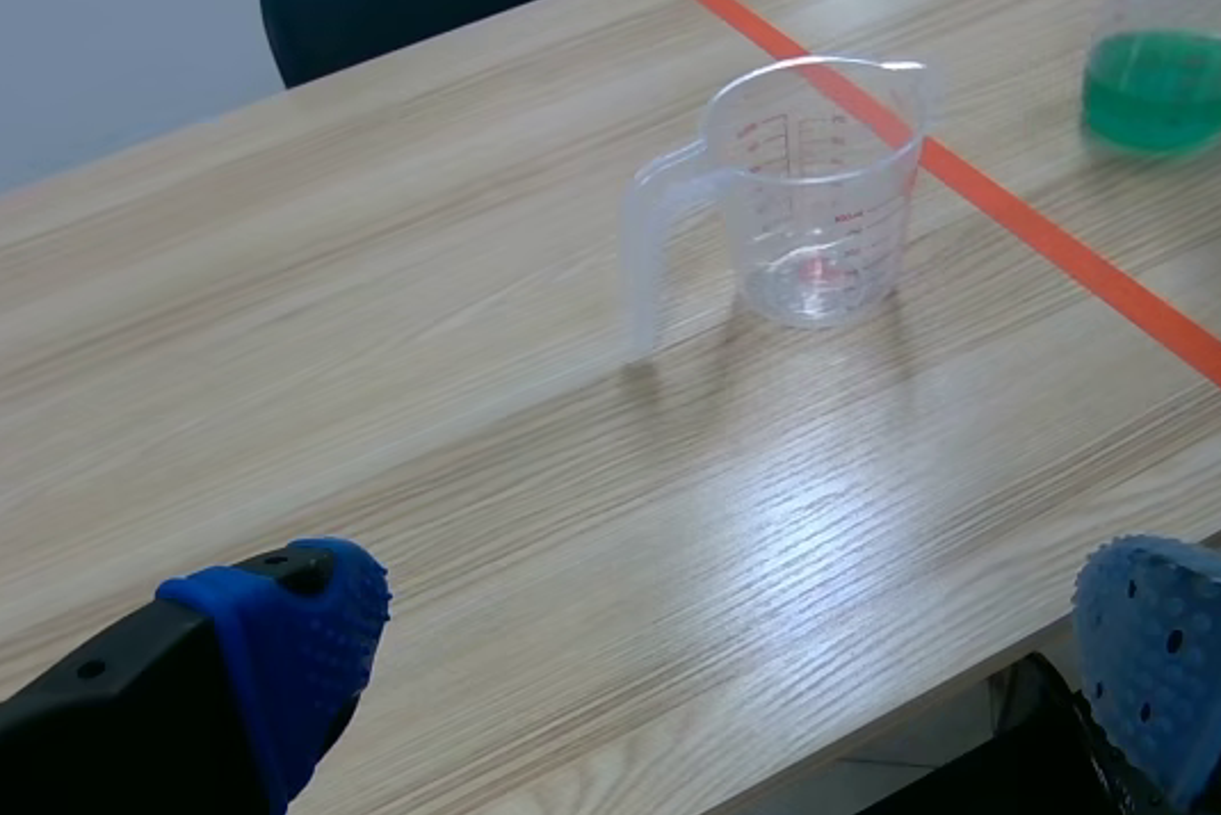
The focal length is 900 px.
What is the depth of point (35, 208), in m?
0.568
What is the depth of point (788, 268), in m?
0.379
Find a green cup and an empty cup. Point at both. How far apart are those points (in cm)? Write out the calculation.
Green cup: pixel (1169, 67), depth ~ 41.7 cm
Empty cup: pixel (806, 190), depth ~ 33.7 cm
Difference across the image ~ 20.5 cm
Depth difference = 41.7 - 33.7 = 8.0 cm
Total distance = sqrt(difference across the image**2 + depth difference**2) = sqrt(20.5**2 + 8.0**2) = 22.0 cm
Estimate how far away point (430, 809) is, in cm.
29.7
